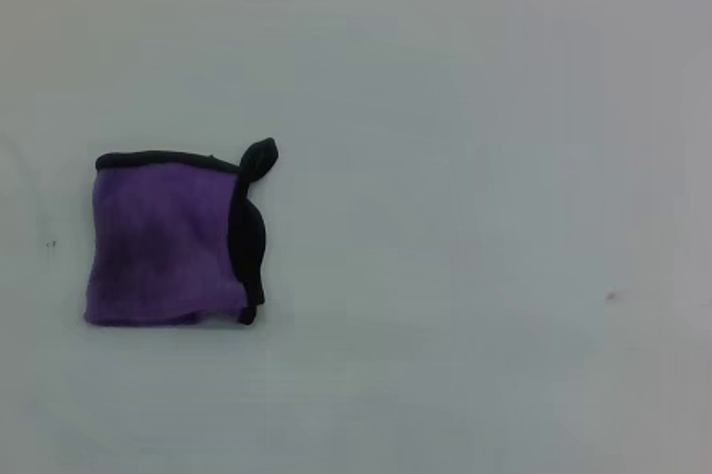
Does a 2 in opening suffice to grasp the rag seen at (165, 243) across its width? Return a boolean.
false
